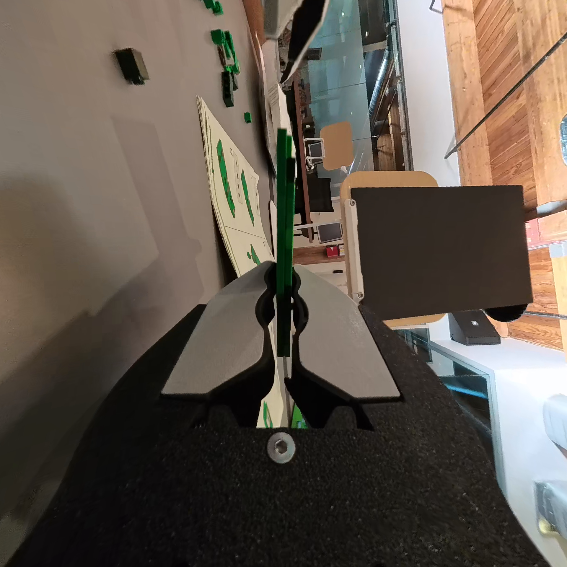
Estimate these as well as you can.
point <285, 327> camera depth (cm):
11
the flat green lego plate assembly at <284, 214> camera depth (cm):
9
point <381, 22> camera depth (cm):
404
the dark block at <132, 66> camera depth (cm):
11
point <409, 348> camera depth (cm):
8
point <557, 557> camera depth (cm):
227
